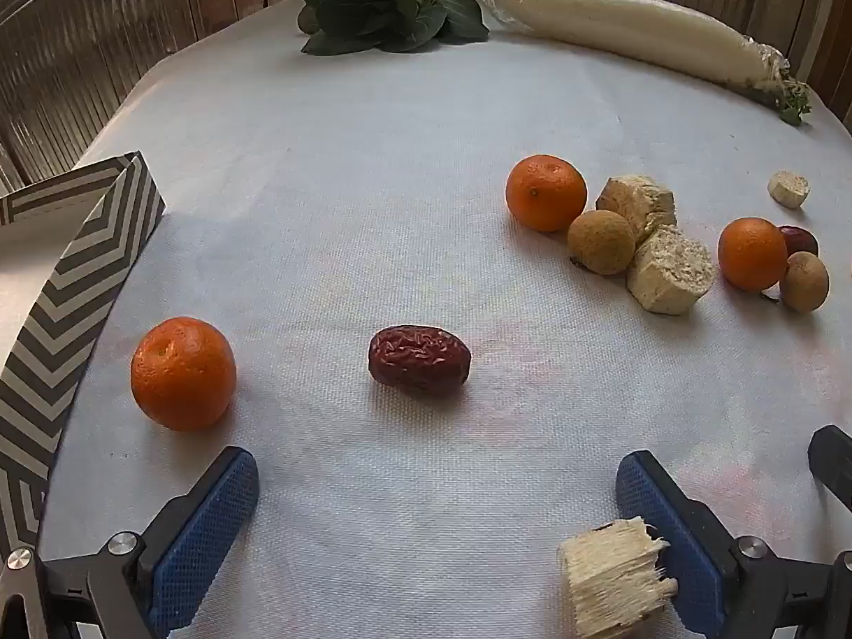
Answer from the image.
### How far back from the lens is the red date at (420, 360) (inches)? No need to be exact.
5 inches

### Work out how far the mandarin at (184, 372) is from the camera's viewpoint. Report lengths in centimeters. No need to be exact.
10 centimeters

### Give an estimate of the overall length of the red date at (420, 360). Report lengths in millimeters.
29 millimeters

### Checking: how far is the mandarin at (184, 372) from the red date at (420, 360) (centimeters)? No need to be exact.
6 centimeters

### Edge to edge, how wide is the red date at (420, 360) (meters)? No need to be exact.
0.02 meters

